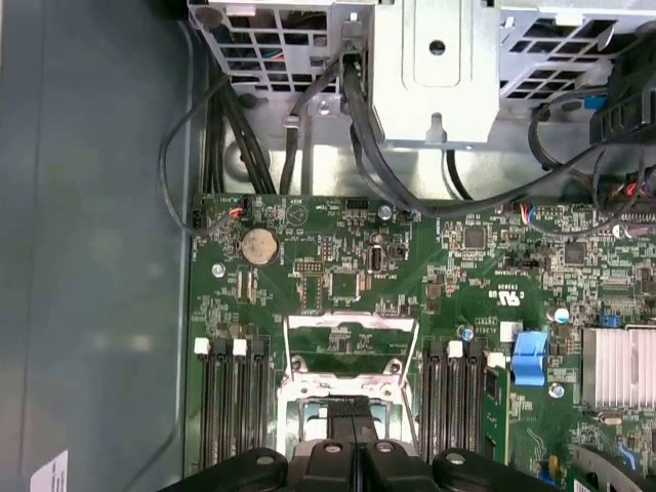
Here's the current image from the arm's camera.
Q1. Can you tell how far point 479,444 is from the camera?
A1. About 22.4 cm

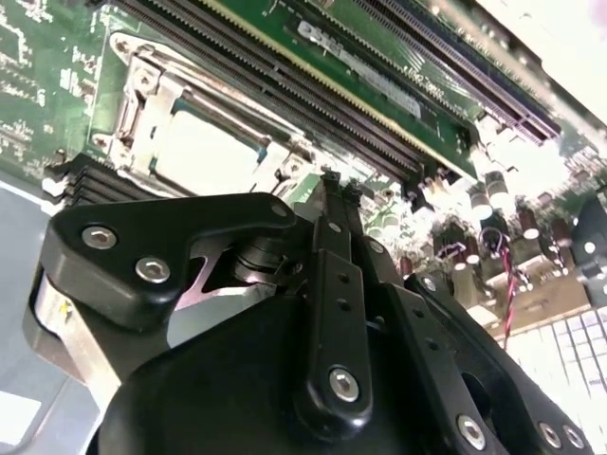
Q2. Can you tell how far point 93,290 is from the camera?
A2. About 6.8 cm

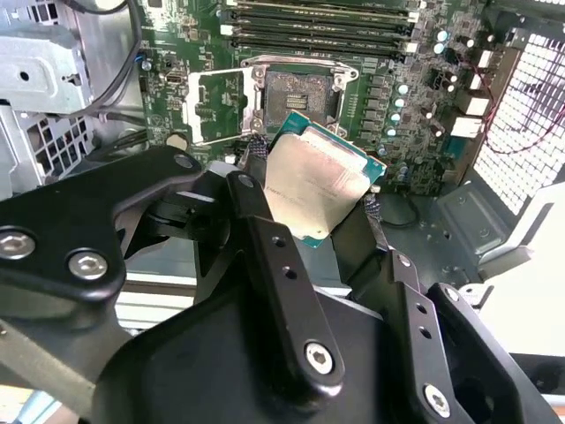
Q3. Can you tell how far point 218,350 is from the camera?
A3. About 6.2 cm

